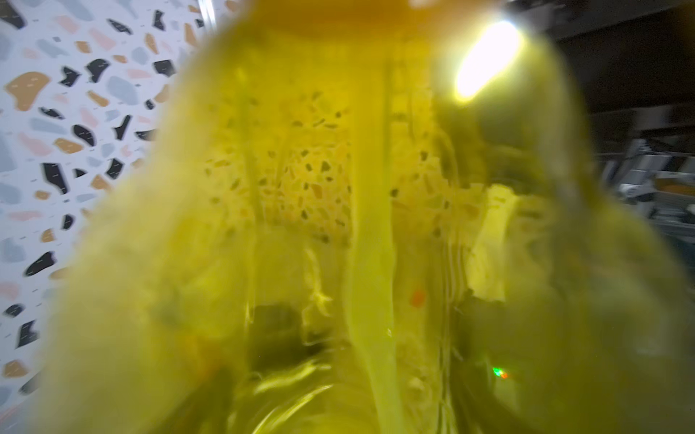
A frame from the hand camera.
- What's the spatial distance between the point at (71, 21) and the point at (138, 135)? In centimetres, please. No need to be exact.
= 21
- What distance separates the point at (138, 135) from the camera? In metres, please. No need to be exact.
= 0.60
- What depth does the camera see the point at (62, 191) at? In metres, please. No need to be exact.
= 0.49
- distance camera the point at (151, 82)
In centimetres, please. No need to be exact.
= 61
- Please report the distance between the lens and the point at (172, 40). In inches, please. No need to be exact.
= 25
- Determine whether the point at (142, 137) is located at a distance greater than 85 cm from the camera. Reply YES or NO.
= NO
